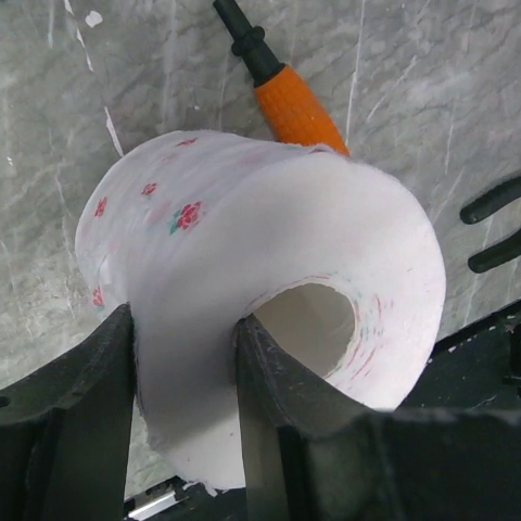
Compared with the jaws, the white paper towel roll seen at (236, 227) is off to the right.
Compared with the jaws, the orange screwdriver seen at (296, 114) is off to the right.
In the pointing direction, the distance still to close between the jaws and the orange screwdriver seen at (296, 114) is 0.119 m.
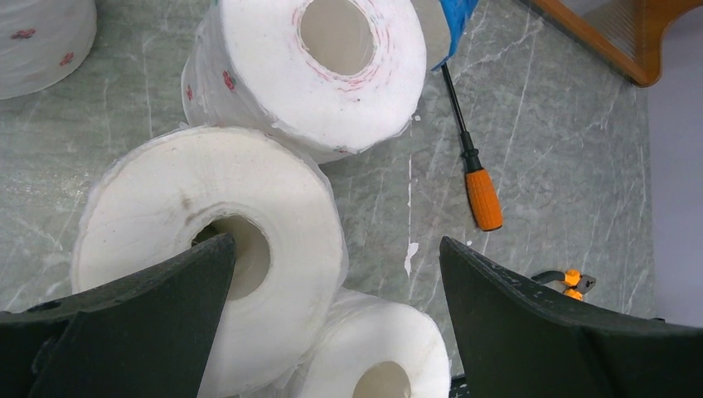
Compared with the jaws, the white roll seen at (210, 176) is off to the left.
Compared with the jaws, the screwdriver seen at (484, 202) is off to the right.
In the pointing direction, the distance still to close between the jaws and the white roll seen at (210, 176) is 0.020 m.
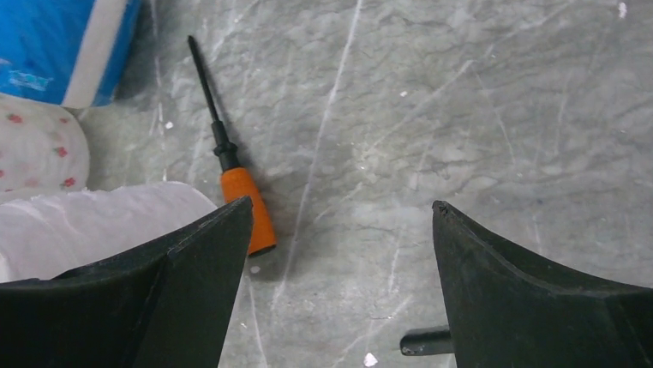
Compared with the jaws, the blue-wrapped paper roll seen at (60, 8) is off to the left.
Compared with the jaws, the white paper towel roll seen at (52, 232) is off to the left.
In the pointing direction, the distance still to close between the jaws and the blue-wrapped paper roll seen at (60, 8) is 0.156 m.
